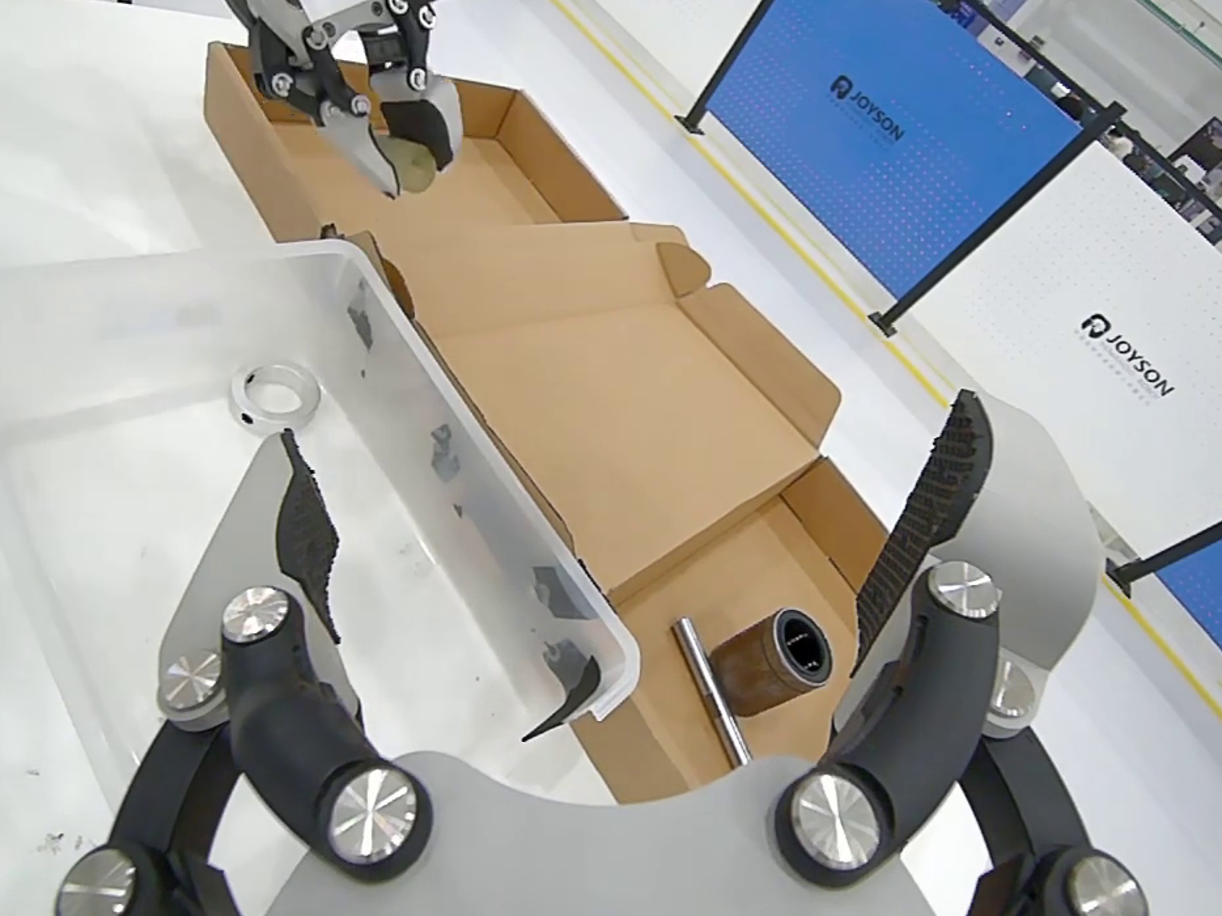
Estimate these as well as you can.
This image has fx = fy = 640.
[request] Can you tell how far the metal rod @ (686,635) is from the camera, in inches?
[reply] Estimated at 17.0 in.
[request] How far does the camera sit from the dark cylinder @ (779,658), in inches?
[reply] The depth is 15.1 in.
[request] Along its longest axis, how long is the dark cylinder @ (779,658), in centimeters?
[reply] It's 7.5 cm long.
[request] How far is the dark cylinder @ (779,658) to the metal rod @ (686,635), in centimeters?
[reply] roughly 7.1 cm
